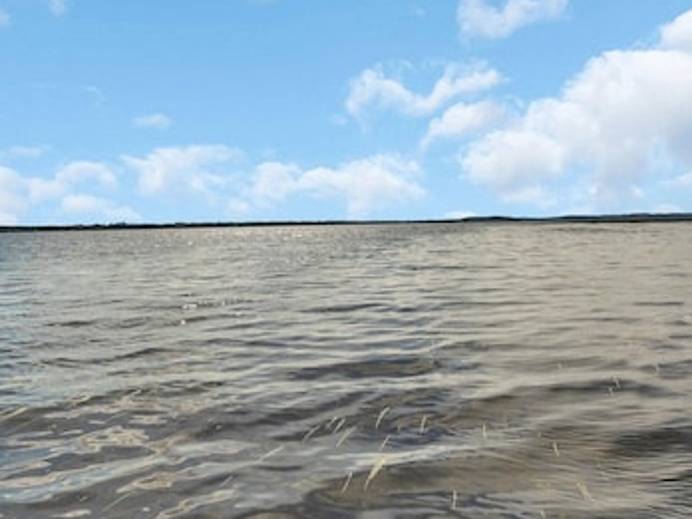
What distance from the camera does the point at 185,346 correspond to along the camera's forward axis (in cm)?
1537

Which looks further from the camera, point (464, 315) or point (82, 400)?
point (464, 315)

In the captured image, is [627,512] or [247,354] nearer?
[627,512]

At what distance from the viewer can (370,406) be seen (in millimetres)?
9723

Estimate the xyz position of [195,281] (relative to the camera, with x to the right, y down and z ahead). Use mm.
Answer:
(-8009, 1154, 36380)

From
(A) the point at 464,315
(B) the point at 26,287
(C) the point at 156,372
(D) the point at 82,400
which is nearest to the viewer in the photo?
(D) the point at 82,400

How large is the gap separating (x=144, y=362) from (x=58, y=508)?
736cm

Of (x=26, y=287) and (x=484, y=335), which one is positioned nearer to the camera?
(x=484, y=335)

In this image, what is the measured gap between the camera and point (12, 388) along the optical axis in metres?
11.9

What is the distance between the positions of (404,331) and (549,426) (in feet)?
26.6

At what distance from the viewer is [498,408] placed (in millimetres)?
9367

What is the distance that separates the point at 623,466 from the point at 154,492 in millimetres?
4684

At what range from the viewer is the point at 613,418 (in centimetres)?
876

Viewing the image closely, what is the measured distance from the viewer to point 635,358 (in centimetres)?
1250

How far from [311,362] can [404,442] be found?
16.6 feet

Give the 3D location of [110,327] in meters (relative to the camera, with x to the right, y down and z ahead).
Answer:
(-6.66, 1.90, 19.31)

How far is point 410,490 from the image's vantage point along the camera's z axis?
6604mm

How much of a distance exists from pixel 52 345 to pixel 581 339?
40.1ft

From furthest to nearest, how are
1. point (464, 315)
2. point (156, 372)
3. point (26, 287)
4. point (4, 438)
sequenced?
1. point (26, 287)
2. point (464, 315)
3. point (156, 372)
4. point (4, 438)

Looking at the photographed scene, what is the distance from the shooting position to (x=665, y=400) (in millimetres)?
9545

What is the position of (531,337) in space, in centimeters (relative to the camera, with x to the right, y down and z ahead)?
(405, 168, 1510)

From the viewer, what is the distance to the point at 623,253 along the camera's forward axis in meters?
51.3

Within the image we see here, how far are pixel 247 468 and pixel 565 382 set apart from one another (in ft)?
18.5
